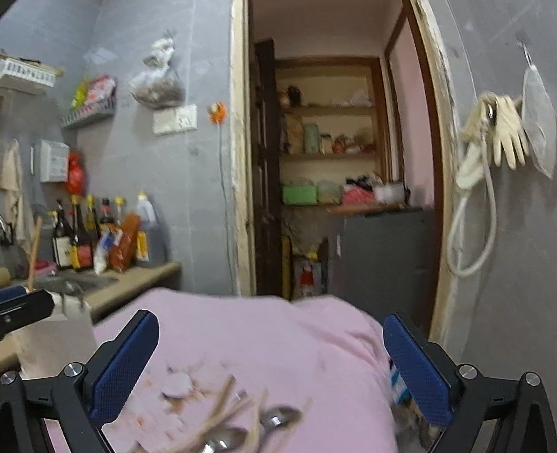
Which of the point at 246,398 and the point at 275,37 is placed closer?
the point at 246,398

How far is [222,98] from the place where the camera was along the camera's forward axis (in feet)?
2.702

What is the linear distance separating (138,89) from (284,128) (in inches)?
56.30

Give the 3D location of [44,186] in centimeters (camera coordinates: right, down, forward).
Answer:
(-90.9, -16.5, 75.4)

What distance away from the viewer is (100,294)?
0.570m

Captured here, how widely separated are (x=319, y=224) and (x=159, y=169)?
1.494 metres

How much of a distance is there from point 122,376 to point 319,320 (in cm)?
40.0

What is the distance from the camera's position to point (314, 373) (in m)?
0.306

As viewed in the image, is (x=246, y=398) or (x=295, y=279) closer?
(x=246, y=398)

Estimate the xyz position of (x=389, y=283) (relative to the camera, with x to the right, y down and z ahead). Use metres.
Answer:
(0.526, 0.265, 1.186)

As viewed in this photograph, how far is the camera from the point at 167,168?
0.874 metres

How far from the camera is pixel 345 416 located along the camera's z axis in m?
0.226

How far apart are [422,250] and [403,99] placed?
1060 millimetres

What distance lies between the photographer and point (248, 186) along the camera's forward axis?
2.873ft

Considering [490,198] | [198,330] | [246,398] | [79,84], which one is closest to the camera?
[246,398]

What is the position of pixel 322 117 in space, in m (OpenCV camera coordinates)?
(0.365, -0.893, 2.079)

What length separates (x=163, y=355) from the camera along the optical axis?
345 millimetres

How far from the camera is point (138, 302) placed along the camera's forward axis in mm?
526

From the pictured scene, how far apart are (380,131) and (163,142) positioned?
1634mm

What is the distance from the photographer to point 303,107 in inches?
78.99

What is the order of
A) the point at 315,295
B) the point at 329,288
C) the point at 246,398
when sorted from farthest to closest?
the point at 315,295 > the point at 329,288 > the point at 246,398

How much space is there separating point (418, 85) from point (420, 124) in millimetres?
236

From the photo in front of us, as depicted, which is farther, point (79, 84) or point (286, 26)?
point (286, 26)
